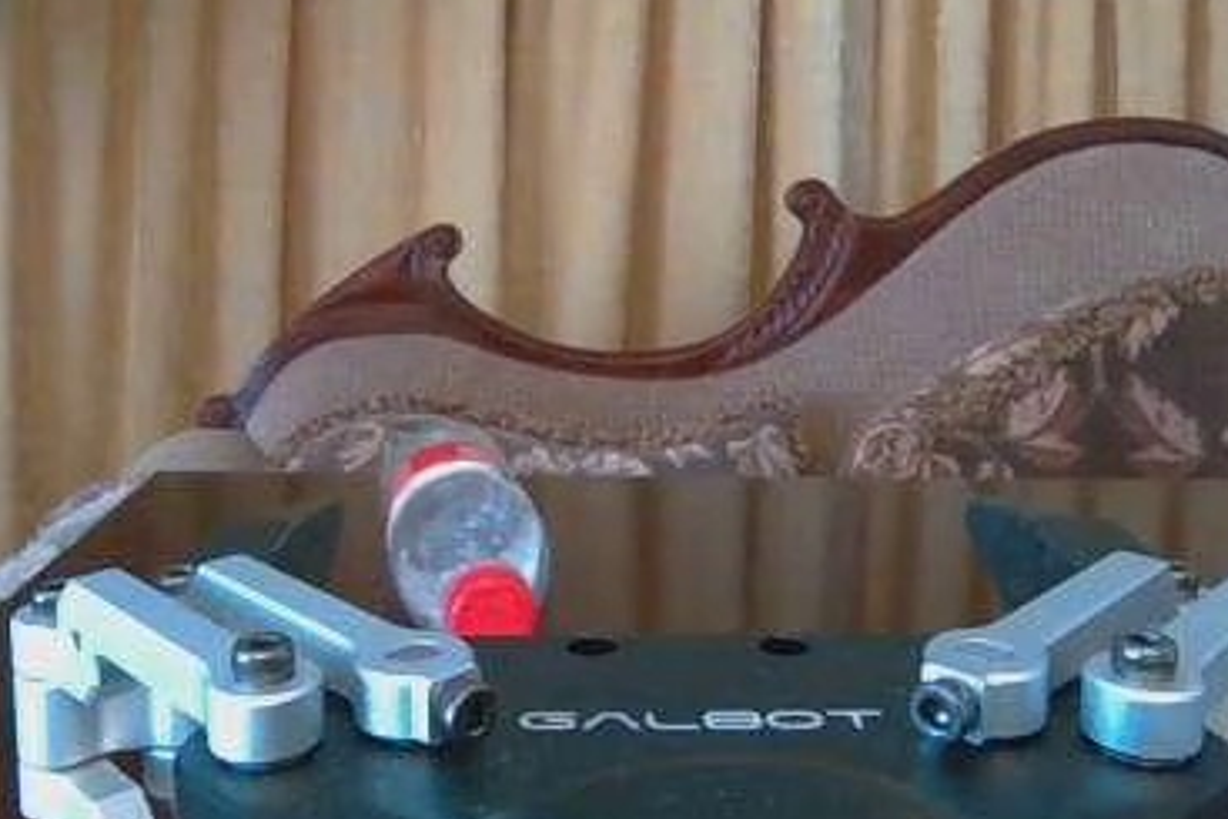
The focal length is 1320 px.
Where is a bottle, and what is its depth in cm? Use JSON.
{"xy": [463, 526], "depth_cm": 53.5}
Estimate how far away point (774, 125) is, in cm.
250.3
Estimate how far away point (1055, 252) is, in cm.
193.8
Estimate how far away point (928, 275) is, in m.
1.971
